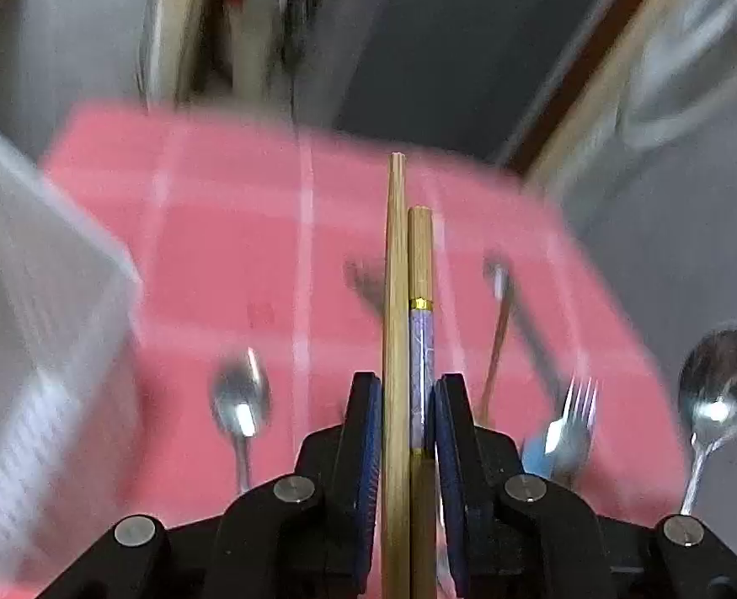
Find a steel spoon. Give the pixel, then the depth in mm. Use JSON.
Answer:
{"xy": [240, 412], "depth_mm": 275}

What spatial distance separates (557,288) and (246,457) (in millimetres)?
268

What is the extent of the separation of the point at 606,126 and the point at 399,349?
86.0cm

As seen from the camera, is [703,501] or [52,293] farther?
[703,501]

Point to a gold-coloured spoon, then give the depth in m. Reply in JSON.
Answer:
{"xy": [499, 328], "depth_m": 0.364}

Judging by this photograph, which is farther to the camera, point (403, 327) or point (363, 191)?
point (363, 191)

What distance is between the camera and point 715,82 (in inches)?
25.60

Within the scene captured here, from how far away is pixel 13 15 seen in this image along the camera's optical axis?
20.57 inches

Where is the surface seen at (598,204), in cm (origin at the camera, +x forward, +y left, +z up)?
(96.4, -46.1, 18.7)

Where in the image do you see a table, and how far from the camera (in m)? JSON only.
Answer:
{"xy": [213, 210], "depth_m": 0.338}

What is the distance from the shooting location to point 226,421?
27.5 centimetres

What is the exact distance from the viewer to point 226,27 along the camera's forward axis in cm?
140.0

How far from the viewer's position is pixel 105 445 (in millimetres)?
188

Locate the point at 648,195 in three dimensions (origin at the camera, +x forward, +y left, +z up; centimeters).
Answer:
(83.3, -50.7, 18.3)

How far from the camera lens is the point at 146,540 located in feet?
0.223

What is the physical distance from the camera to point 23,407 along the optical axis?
0.220 meters

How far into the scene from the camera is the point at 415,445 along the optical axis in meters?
0.112

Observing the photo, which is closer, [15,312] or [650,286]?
[15,312]

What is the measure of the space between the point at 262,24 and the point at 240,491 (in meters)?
1.512

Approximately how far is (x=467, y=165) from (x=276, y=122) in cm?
63.8

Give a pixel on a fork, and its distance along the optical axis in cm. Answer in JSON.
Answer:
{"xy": [575, 412], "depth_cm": 34.1}
